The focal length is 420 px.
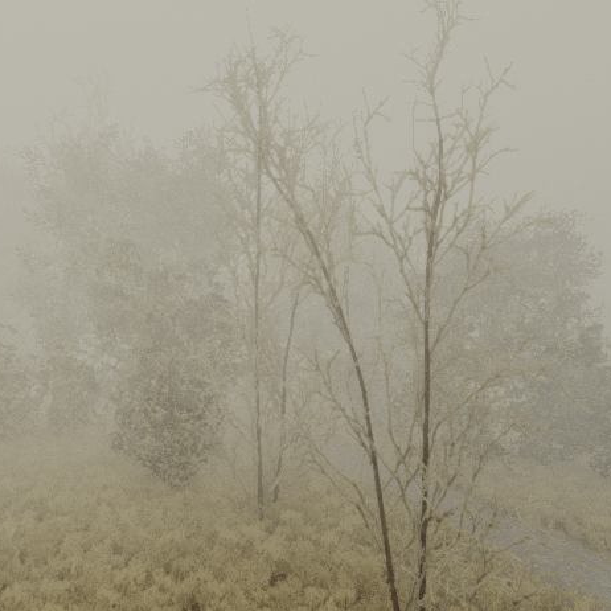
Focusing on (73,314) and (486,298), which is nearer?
(73,314)

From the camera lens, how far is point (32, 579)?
781 centimetres

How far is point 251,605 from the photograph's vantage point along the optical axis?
7888mm

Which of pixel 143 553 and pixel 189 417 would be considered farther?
pixel 189 417

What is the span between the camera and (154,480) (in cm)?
1331

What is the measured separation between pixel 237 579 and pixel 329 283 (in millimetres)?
6291

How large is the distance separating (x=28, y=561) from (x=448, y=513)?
314 inches

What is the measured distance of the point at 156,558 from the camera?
8947 millimetres

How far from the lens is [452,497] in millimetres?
16574

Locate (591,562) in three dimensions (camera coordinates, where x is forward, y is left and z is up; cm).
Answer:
(1216, -742, -666)

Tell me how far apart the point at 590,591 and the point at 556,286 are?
14.7m

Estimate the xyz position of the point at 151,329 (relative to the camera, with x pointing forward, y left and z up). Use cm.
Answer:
(1540, 575, -86)

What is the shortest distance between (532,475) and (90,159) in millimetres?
23138

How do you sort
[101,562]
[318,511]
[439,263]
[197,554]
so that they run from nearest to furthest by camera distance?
1. [101,562]
2. [197,554]
3. [318,511]
4. [439,263]

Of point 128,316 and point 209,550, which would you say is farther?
point 128,316

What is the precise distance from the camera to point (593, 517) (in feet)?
46.7

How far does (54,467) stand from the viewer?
13732mm

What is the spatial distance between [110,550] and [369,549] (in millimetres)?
5760

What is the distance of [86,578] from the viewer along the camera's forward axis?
8.08m

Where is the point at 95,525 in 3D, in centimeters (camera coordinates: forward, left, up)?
(1025, 507, -525)

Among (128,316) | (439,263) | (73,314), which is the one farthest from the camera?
(439,263)

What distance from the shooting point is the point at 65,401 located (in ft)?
58.6

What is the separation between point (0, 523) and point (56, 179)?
44.4ft
